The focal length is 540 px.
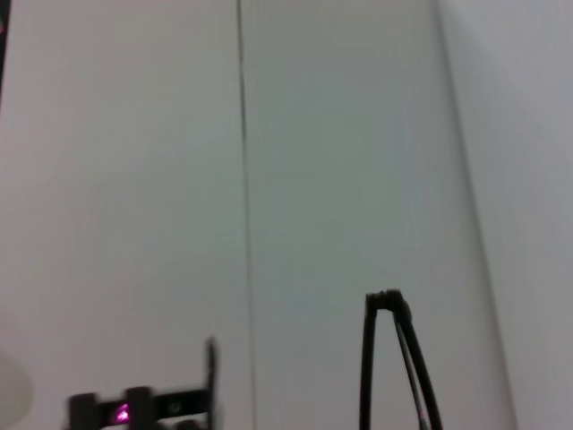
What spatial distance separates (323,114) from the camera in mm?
781

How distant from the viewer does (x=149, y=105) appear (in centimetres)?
74.8

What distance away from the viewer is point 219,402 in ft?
2.15

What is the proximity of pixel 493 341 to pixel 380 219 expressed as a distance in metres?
0.22

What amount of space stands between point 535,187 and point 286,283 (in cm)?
33.2

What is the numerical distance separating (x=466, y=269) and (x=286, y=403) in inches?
11.96

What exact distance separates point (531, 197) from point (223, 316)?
1.349ft

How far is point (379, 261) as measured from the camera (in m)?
0.73

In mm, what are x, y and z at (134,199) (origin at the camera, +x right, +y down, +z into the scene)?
(-204, -22, 704)

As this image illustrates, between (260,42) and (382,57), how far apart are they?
0.613 feet

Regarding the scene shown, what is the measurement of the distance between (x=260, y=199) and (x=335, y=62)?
0.25m

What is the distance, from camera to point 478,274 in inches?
29.47

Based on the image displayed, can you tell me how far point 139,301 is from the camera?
2.216ft

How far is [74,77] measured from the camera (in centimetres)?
74.5

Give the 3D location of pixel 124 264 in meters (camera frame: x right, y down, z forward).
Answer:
(-0.211, 0.061, 0.683)

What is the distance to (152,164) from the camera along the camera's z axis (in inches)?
28.40

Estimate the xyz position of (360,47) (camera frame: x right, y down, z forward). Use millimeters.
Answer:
(102, -255, 824)

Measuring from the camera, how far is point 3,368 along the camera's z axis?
0.62 metres
